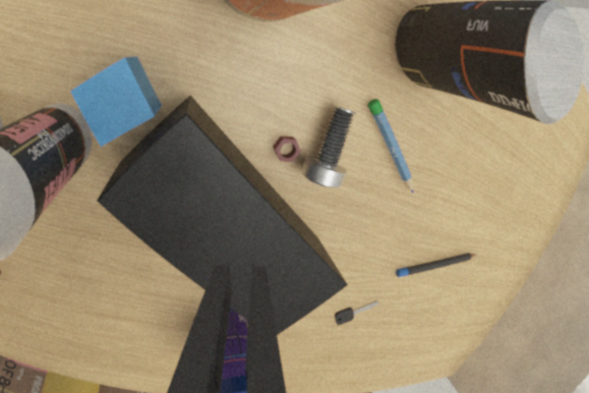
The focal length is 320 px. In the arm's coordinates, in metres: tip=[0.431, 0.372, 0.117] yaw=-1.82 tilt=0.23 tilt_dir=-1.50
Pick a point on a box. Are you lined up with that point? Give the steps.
Box: pixel (219, 216)
Going straight down, the gripper lands at: (225, 201)
Offset right in the picture ~ -0.004 m
Offset up in the picture ~ -0.008 m
Picture right, in the arm's axes = (cos(yaw), sin(yaw)) = (cos(-1.82), sin(-1.82)) = (-0.247, -0.969)
Picture up, in the arm's axes = (-sin(yaw), cos(yaw)) = (0.969, -0.247)
Move = offset right * picture right + offset up * picture up = -0.004 * (-0.247, -0.969) + (-0.008) * (0.969, -0.247) = (-0.007, 0.006) m
Goal = tip + move = (0.431, 0.372) + (-0.007, 0.006) = (0.424, 0.378) m
Length of the move = sqrt((-0.007)**2 + 0.006**2) = 0.009 m
Lined up (within 0.02 m)? 0.009 < 0.02, so yes
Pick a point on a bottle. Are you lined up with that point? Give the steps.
Bottle: pixel (14, 181)
Going straight down, the gripper lands at: (225, 201)
Offset right in the picture ~ -0.088 m
Offset up in the picture ~ 0.033 m
Picture right, in the arm's axes = (cos(yaw), sin(yaw)) = (cos(-1.82), sin(-1.82)) = (-0.247, -0.969)
Picture up, in the arm's axes = (-sin(yaw), cos(yaw)) = (0.969, -0.247)
Move = offset right * picture right + offset up * picture up = -0.088 * (-0.247, -0.969) + 0.033 * (0.969, -0.247) = (0.054, 0.077) m
Goal = tip + move = (0.431, 0.372) + (0.054, 0.077) = (0.485, 0.449) m
Length of the move = sqrt(0.054**2 + 0.077**2) = 0.094 m
Lined up (within 0.02 m)? 0.094 >= 0.02, so no
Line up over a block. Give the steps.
Block: pixel (117, 99)
Going straight down, the gripper lands at: (225, 201)
Offset right in the picture ~ -0.056 m
Offset up in the picture ~ 0.052 m
Picture right, in the arm's axes = (cos(yaw), sin(yaw)) = (cos(-1.82), sin(-1.82)) = (-0.247, -0.969)
Picture up, in the arm's axes = (-sin(yaw), cos(yaw)) = (0.969, -0.247)
Move = offset right * picture right + offset up * picture up = -0.056 * (-0.247, -0.969) + 0.052 * (0.969, -0.247) = (0.064, 0.041) m
Goal = tip + move = (0.431, 0.372) + (0.064, 0.041) = (0.495, 0.413) m
Length of the move = sqrt(0.064**2 + 0.041**2) = 0.076 m
Already lined up (within 0.02 m)? 0.076 >= 0.02, so no
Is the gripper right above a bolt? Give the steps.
Bolt: pixel (330, 152)
Going straight down, the gripper lands at: (225, 201)
Offset right in the picture ~ 0.073 m
Offset up in the picture ~ 0.008 m
Picture right, in the arm's axes = (cos(yaw), sin(yaw)) = (cos(-1.82), sin(-1.82)) = (-0.247, -0.969)
Picture up, in the arm's axes = (-sin(yaw), cos(yaw)) = (0.969, -0.247)
Move = offset right * picture right + offset up * picture up = 0.073 * (-0.247, -0.969) + 0.008 * (0.969, -0.247) = (-0.010, -0.073) m
Goal = tip + move = (0.431, 0.372) + (-0.010, -0.073) = (0.421, 0.299) m
Length of the move = sqrt((-0.010)**2 + (-0.073)**2) = 0.074 m
Lined up (within 0.02 m)? 0.074 >= 0.02, so no
